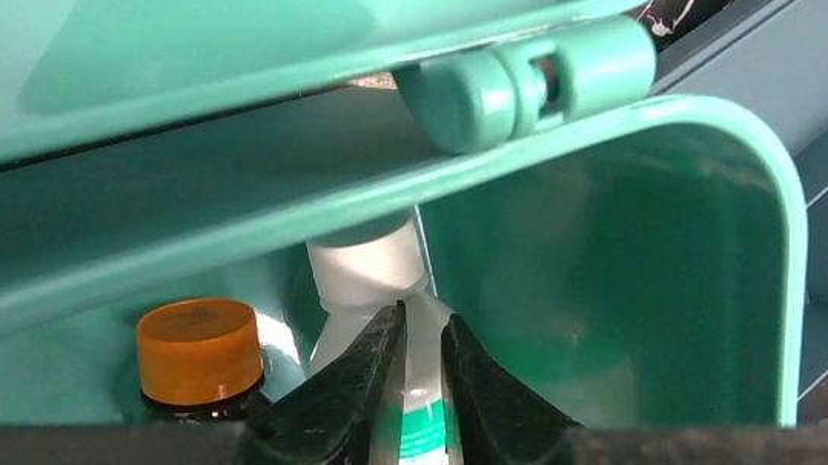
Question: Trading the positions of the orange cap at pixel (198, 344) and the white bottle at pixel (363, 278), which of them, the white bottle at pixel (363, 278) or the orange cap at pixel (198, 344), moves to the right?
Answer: the orange cap

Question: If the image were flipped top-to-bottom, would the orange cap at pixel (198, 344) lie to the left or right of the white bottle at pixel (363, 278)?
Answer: left

